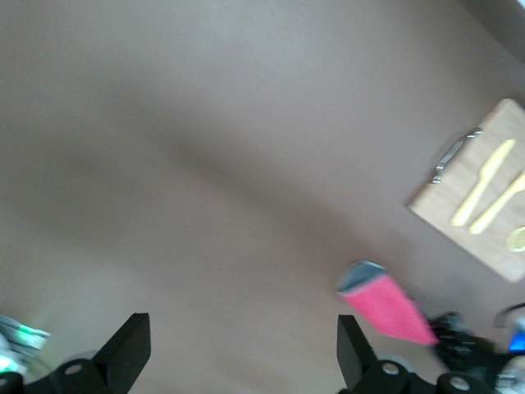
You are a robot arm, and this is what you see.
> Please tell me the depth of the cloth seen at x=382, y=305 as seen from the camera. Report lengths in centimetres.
That's 62.9 cm.
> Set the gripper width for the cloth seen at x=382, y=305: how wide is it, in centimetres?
Around 9.8 cm across.
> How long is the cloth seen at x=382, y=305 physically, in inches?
Somewhere around 8.8 in.
